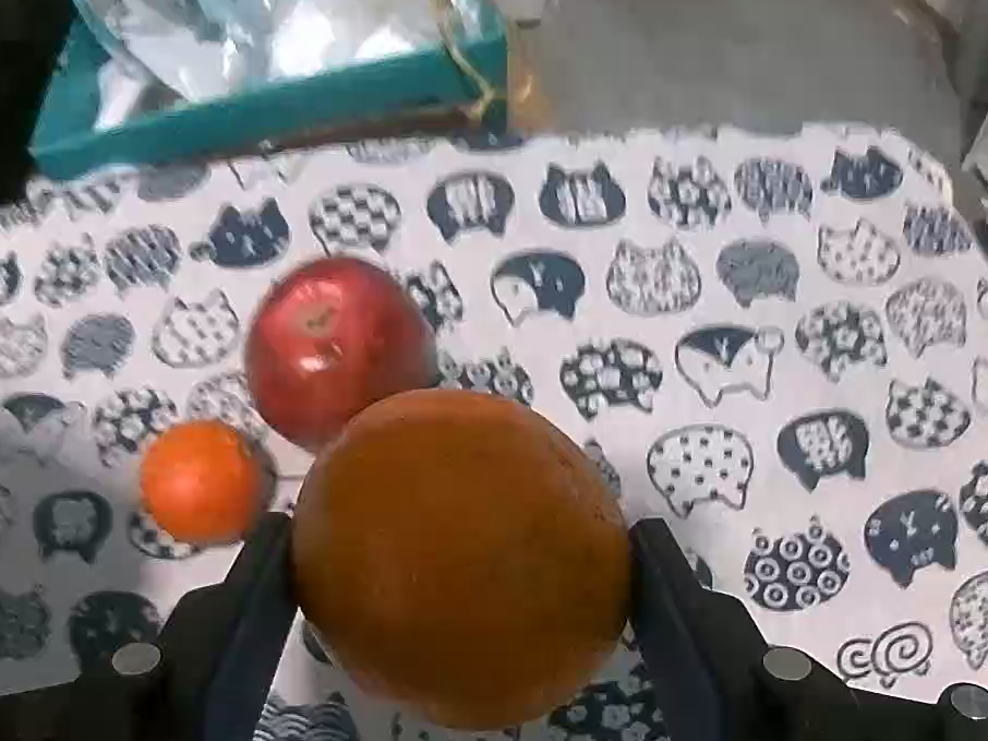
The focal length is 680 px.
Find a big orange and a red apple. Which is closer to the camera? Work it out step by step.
Big orange: at (461, 545), depth ~ 9.5 cm
Red apple: at (339, 338), depth ~ 21.8 cm
Comparison: 9.5 < 21.8
Answer: big orange
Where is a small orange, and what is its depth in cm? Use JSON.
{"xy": [206, 481], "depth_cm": 21.4}
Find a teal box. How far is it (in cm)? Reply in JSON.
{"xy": [376, 92], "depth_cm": 42.0}
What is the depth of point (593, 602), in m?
0.098
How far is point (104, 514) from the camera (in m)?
0.245
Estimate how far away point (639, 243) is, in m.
0.289
